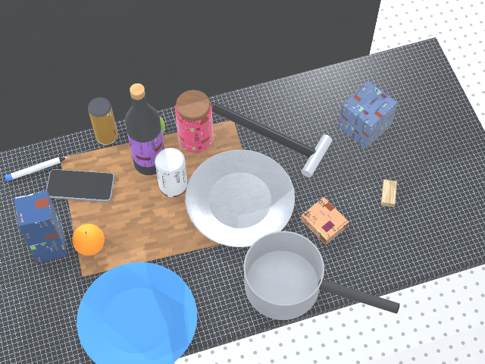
depth of the spot at pixel (230, 328) = 1.93 m.
the box near (367, 114) range from camera = 2.07 m.
distance camera to the plate near (239, 197) = 2.07 m.
sensor-to-can near (102, 120) distance = 2.04 m.
camera depth of the jar near (194, 120) = 2.01 m.
the spot at pixel (38, 211) camera distance = 1.85 m.
the spot at pixel (154, 138) distance from lens = 1.97 m.
